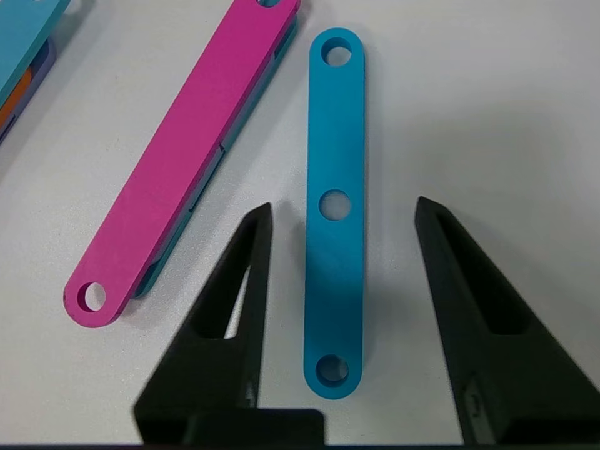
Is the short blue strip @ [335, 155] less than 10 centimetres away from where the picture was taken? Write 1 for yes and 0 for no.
0
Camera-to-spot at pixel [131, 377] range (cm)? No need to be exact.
14
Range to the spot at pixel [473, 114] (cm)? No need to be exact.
13
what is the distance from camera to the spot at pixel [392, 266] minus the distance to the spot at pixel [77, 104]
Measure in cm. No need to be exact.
-2
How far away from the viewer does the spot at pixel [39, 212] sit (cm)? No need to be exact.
15
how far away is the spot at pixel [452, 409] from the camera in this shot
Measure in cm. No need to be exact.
12
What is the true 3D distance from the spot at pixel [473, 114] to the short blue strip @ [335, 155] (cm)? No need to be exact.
5
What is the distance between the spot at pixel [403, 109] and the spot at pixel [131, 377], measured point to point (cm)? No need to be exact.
13
